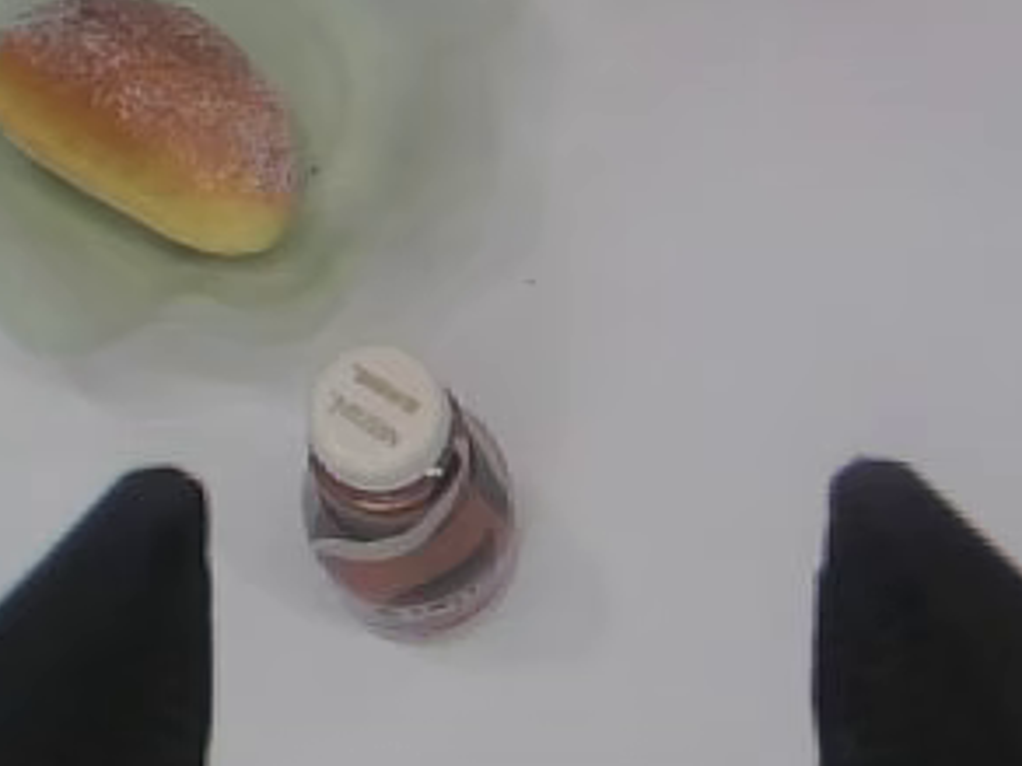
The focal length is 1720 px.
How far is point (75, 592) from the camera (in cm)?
9.8
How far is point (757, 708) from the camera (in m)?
0.51
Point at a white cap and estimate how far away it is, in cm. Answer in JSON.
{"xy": [383, 410], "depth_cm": 38.3}
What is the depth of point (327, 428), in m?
0.38
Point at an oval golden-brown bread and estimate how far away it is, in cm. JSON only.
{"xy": [134, 113], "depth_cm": 53.2}
